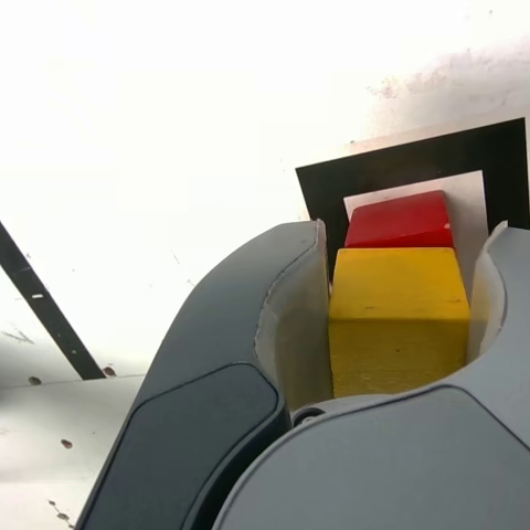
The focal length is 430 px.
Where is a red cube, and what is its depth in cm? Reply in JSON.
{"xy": [409, 221], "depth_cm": 16.8}
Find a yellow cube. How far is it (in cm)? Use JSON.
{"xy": [409, 345], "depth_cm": 11.8}
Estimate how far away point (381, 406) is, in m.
0.061
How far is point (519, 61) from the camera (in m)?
0.160
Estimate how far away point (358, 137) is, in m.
0.183
